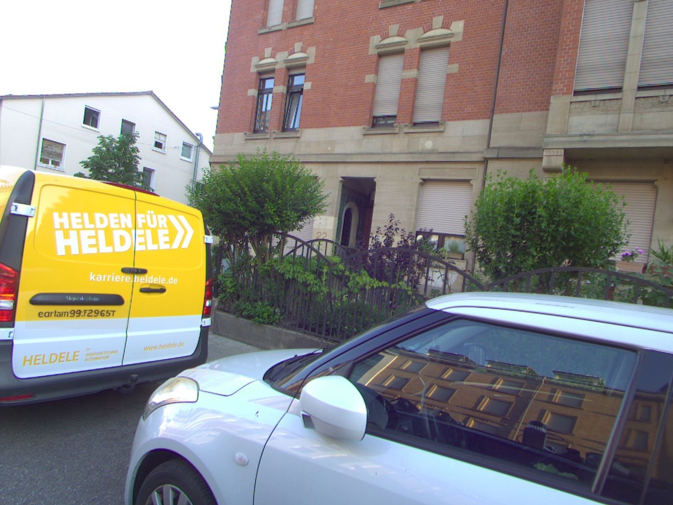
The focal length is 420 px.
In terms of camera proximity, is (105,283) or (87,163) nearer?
(105,283)

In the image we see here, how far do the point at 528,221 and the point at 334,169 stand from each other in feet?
29.9

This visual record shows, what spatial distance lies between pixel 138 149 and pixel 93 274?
109 feet

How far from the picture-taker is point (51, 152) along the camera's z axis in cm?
2790

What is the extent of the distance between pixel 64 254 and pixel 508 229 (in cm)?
403

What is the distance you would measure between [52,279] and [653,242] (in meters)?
10.1

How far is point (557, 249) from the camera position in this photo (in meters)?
4.39

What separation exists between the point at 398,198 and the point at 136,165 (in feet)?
71.3

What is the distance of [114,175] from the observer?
1042 inches

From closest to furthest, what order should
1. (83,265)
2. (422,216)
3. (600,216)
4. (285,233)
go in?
1. (83,265)
2. (600,216)
3. (285,233)
4. (422,216)

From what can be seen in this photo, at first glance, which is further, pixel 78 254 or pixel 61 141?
pixel 61 141

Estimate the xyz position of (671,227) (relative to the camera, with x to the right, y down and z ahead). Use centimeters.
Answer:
(676, -50, 819)

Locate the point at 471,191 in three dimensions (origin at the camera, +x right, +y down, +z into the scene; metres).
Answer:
(3.58, -1.55, 10.90)

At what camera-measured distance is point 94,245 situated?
3.12 m

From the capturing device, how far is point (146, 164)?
3325 centimetres

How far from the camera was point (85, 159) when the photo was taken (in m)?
29.4

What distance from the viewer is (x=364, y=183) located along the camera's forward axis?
14.1 meters

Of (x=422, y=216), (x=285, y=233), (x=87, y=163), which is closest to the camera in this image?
(x=285, y=233)

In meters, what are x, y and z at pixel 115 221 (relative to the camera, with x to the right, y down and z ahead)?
(-1.71, -0.23, 3.26)

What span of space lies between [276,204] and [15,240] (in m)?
3.49

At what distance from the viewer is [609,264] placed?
431cm

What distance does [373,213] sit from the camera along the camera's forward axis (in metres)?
14.6

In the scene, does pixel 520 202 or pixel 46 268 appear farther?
pixel 520 202
